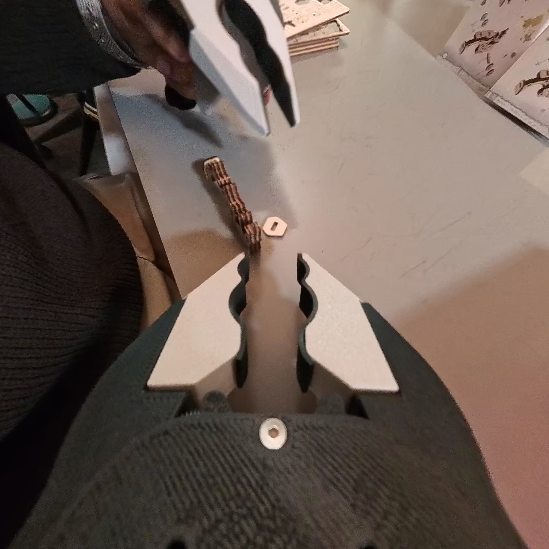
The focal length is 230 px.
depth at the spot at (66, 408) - 16 centimeters.
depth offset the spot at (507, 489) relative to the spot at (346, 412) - 6 centimeters.
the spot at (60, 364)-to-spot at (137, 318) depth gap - 6 centimeters.
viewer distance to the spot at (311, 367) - 7 centimeters.
